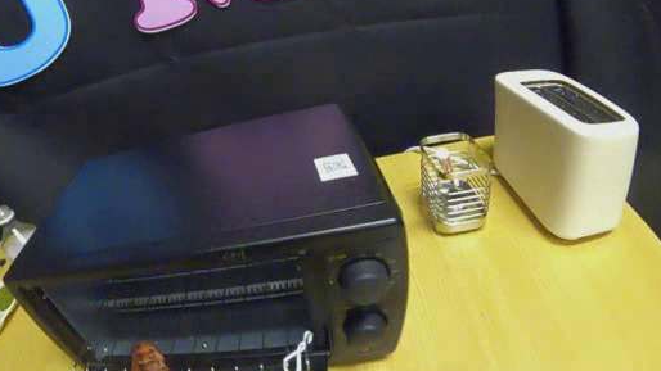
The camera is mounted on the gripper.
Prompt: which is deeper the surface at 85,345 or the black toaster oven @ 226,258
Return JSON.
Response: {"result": "surface at 85,345"}

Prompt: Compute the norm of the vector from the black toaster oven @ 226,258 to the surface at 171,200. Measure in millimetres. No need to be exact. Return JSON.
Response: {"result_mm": 98}

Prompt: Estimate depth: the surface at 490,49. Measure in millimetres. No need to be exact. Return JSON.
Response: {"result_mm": 798}

